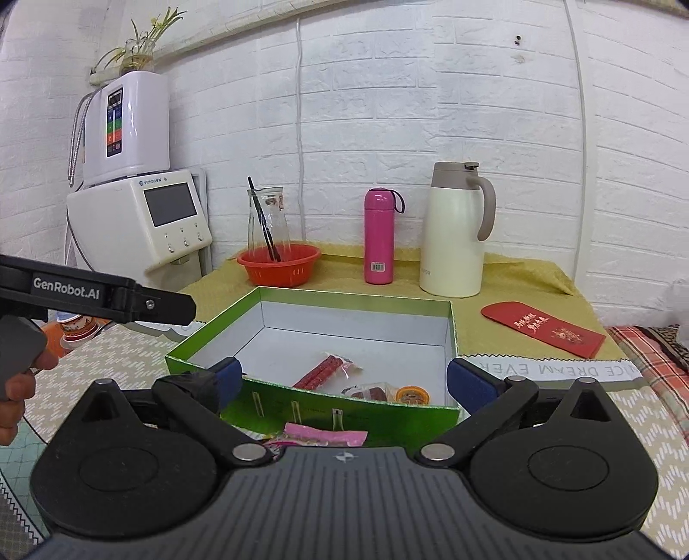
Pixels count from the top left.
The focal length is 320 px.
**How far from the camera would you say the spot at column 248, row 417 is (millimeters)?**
Maybe 274 mm.

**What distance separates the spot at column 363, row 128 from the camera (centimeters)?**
About 66.6 cm from the camera.

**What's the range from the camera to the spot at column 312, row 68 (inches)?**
Somewhere near 25.5 in.

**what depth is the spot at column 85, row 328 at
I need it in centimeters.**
It's about 60.9 cm away.

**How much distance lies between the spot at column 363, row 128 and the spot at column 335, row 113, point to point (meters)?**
That's roughly 0.077 m.

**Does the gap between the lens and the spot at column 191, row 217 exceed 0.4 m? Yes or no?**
yes

